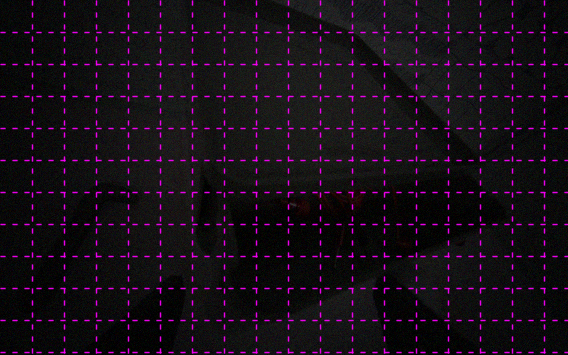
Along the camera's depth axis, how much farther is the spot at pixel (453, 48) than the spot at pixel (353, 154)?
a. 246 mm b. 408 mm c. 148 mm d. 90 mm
a
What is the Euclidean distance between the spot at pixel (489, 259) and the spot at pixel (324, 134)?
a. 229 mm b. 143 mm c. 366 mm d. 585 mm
d
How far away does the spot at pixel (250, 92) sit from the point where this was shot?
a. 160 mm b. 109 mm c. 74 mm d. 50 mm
b
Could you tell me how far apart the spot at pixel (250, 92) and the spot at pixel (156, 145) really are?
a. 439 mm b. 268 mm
b
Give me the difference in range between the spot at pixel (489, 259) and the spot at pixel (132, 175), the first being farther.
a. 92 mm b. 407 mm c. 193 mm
c
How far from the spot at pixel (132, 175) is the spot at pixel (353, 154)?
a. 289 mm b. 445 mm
a
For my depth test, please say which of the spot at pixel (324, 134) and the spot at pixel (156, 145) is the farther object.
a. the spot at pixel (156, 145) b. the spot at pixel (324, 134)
a
